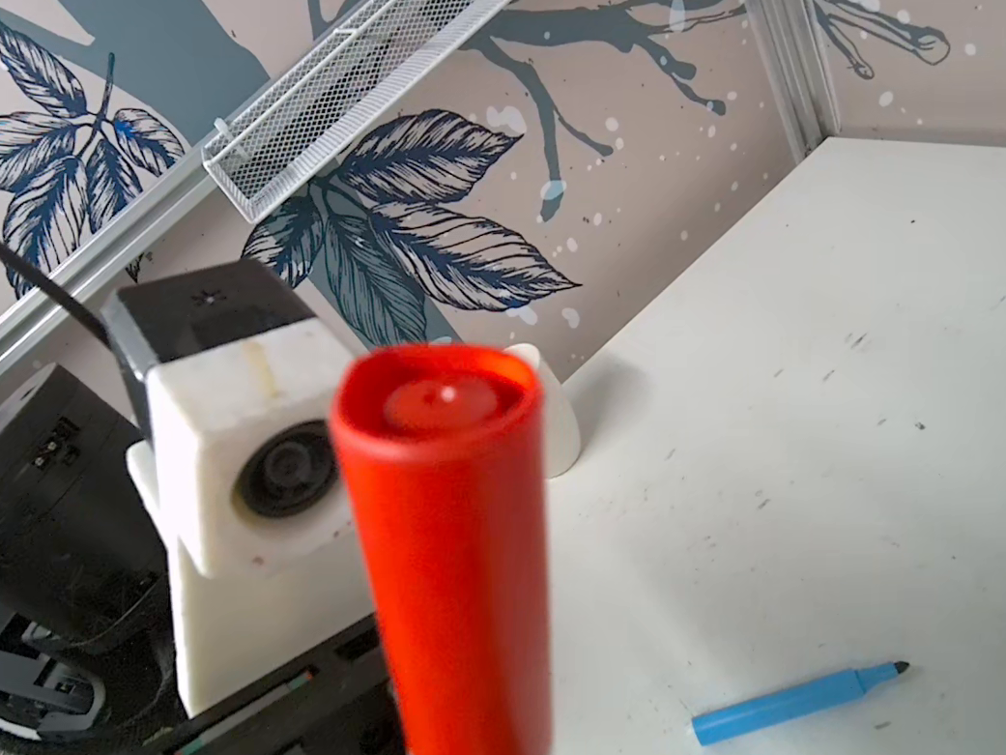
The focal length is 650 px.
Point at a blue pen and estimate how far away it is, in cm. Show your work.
Pixel: (793, 703)
Endpoints: (695, 733), (909, 666)
Size in the image = sqrt((909 - 695)**2 + (733 - 666)**2) = 224 px
Physical size ~ 11.9 cm
Distance = focal length * physical size / size in the image = 650 * 11.9 / 224 = 34.5 cm
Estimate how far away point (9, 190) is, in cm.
52.7
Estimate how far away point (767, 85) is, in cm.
72.9
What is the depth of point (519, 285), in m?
0.719
